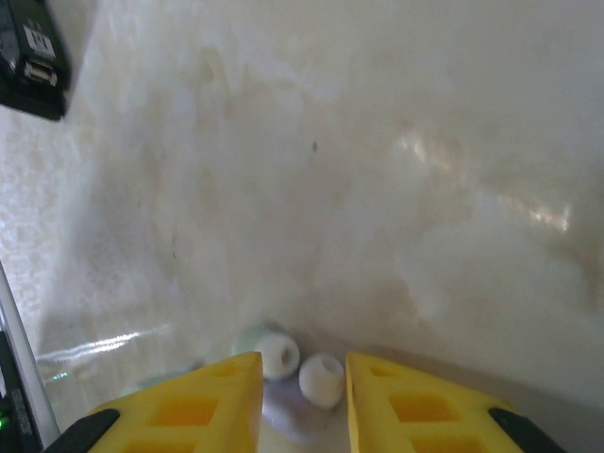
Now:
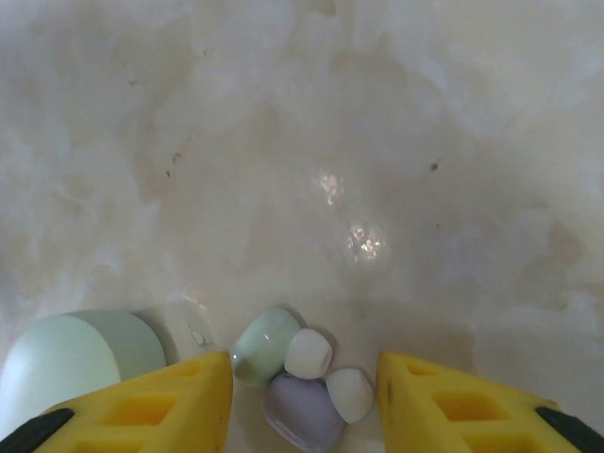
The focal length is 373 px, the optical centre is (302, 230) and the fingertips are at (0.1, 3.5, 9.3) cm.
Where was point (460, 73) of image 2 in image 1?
[300, 58]
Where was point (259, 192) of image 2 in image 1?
[222, 237]
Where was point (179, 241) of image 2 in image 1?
[195, 301]
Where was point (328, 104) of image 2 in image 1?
[234, 144]
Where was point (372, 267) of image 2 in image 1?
[306, 256]
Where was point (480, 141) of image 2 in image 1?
[336, 101]
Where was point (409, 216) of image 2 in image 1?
[313, 198]
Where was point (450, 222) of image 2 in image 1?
[344, 186]
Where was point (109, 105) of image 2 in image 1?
[134, 225]
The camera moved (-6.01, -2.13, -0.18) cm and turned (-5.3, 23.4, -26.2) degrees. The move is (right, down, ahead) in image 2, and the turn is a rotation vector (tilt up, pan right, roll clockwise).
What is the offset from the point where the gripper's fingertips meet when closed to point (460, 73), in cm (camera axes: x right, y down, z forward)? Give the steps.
In image 1: (300, 58)
Lens distortion: small
Without the rotation = (300, 58) rotated by (5.3, -23.4, 26.2) degrees = (237, -11)
Parallax in x = 237 − 460 = -223 px
Pixels from centre = 237 − 302 = -65 px
Depth = (focal length × move right − pixels from centre × move ahead) / parallax = (373 × (-6.01) − (-65) × (-0.18)) / (-223) = (-2241.73 − 11.7) / (-223) = -2253.43 / (-223) = 10.1 cm
Right of the camera = (x − centre x) × depth / focal length = (460 − 302) × 10.1 / 373 = 4.3 cm
Down from the camera = (y − centre y) × depth / focal length = (73 − 230) × 10.1 / 373 = -4.3 cm
Offset = (right, down, depth) − fingertips = (4.3, -4.3, 10.1) − (0.1, 3.5, 9.3) = (4.2, -7.8, 0.8) cm
Between the fingers? no
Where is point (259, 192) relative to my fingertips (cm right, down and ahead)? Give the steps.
In image 1: (222, 237)
Lens distortion: small
Without the rotation = (222, 237) rotated by (5.3, -23.4, 26.2) degrees = (56, 118)
Parallax in x = 56 − 259 = -203 px
Pixels from centre = 56 − 302 = -246 px
Depth = (focal length × move right − pixels from centre × move ahead) / parallax = (373 × (-6.01) − (-246) × (-0.18)) / (-203) = (-2241.73 − 44.28) / (-203) = -2286.01 / (-203) = 11.3 cm
Right of the camera = (x − centre x) × depth / focal length = (259 − 302) × 11.3 / 373 = -1.3 cm
Down from the camera = (y − centre y) × depth / focal length = (192 − 230) × 11.3 / 373 = -1.2 cm
Offset = (right, down, depth) − fingertips = (-1.3, -1.2, 11.3) − (0.1, 3.5, 9.3) = (-1.4, -4.7, 2.0) cm
Between the fingers? no
